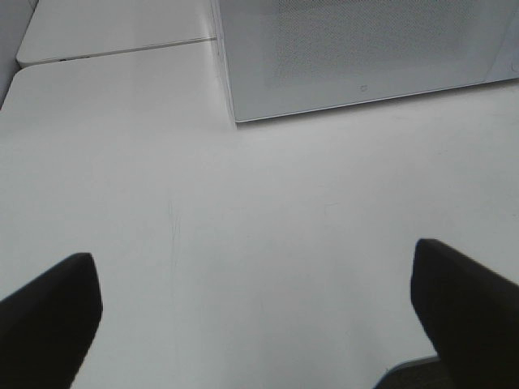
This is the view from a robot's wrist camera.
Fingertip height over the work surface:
10 inches.
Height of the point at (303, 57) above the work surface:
4 inches.
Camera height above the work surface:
14 inches.
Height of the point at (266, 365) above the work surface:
0 inches.
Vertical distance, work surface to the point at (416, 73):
2 inches.
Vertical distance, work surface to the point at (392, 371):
0 inches.
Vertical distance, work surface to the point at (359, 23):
5 inches.
